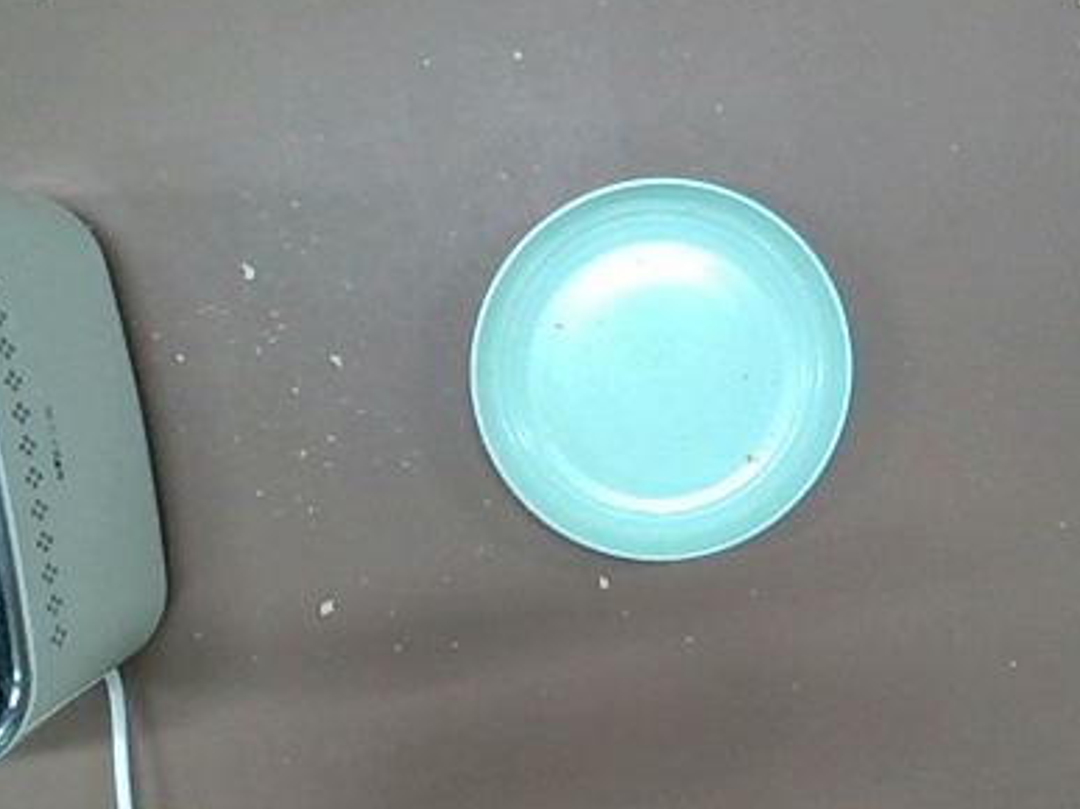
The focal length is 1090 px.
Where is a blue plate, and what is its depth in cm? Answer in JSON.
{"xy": [660, 350], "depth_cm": 58.0}
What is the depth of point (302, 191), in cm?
57.0
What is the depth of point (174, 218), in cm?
56.9
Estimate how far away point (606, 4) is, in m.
0.566
